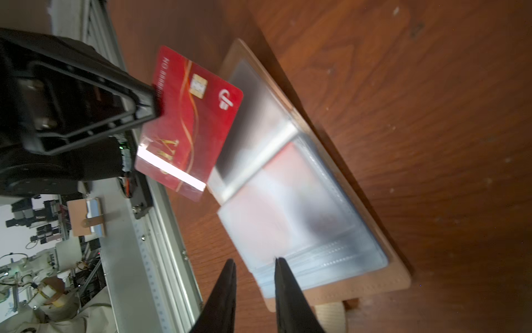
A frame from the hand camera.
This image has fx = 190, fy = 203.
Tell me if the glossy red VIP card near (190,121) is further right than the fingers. Nope.
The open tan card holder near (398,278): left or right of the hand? Right.
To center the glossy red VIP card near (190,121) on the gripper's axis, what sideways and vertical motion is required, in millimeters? 47 mm to the left and 57 mm up.
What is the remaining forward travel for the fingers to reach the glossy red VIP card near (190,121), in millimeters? ~60 mm.
